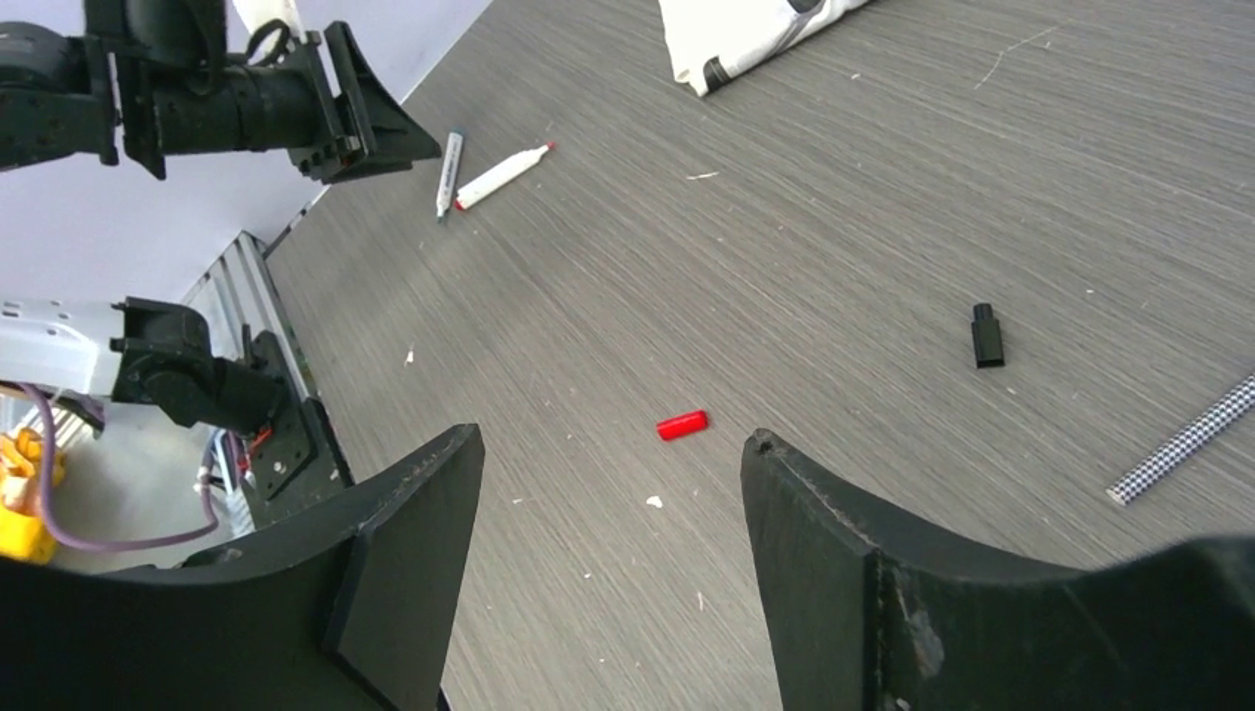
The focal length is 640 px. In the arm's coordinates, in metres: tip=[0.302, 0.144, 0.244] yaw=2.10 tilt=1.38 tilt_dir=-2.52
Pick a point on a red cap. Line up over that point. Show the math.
Red cap: at (690, 422)
Where the gripper would land: (810, 581)
Gap right in the image ≈ -0.058 m
Gap up in the image ≈ 0.097 m
Image right, in the arm's axes = (cos(yaw), sin(yaw)) = (cos(2.10), sin(2.10)) = (-0.505, 0.863)
Image up, in the arm's axes = (-sin(yaw), cos(yaw)) = (-0.863, -0.505)
Move = gap right · image right + gap up · image up = -0.058 · (-0.505, 0.863) + 0.097 · (-0.863, -0.505) = (-0.054, -0.099) m
New position = tip + move = (0.302, 0.144) + (-0.054, -0.099) = (0.248, 0.045) m
Length of the move = √((-0.054)² + (-0.099)²) = 0.113 m
Lined up to begin with (within 0.02 m)? 0.113 ≥ 0.02, so no
